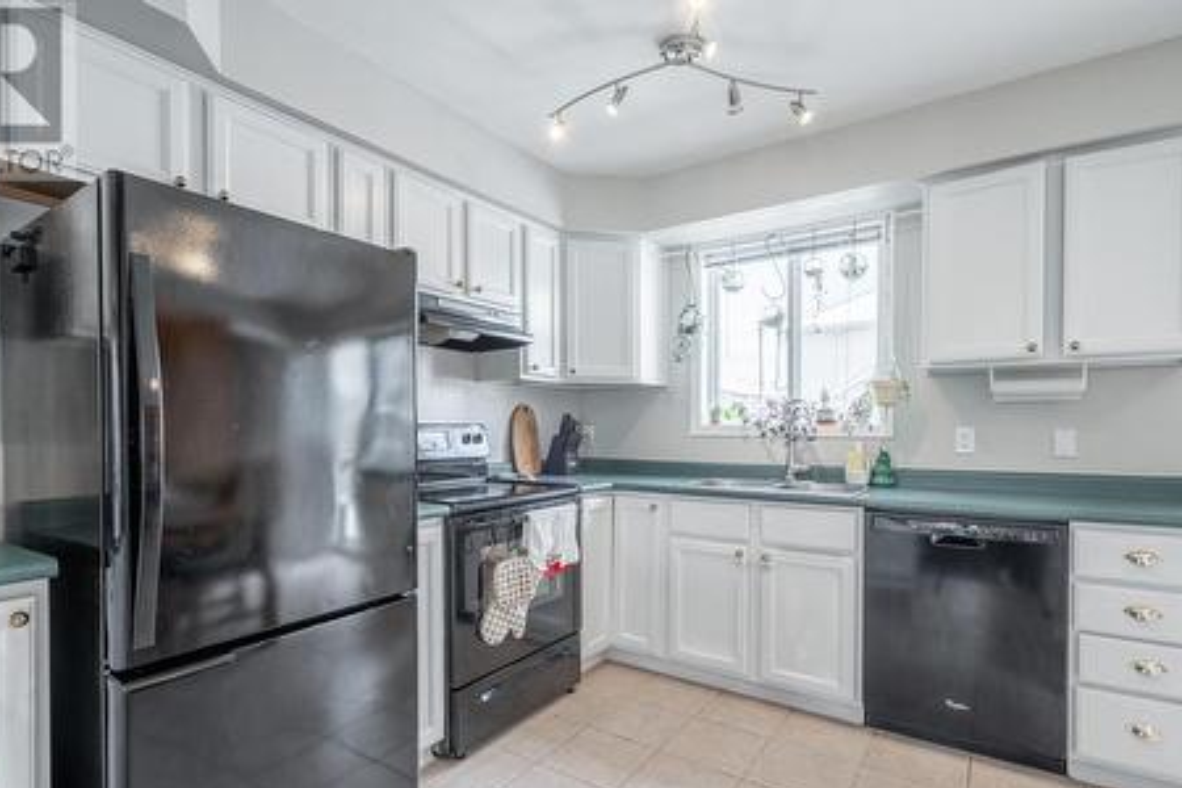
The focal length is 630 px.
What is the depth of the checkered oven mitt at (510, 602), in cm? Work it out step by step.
Endpoints: (503, 546), (496, 646)
Real span ≈ 37.6 cm
Span in pixels = √((503 - 496)² + (646 - 546)²) = 100 px
Depth = focal length × real span / span in pixels = 630 × 37.6 / 100 = 236.9 cm
